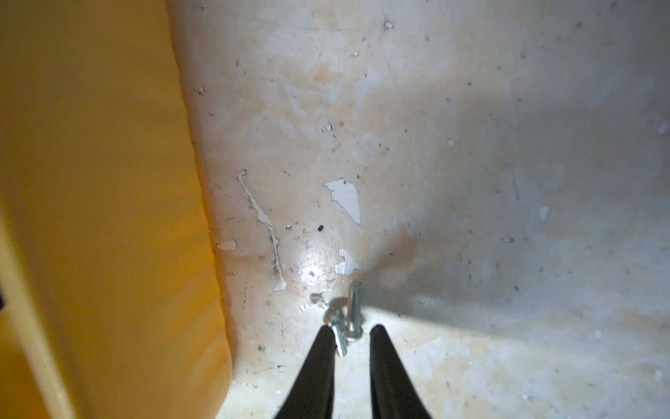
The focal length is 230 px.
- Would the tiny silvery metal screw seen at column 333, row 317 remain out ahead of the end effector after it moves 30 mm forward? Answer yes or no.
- No
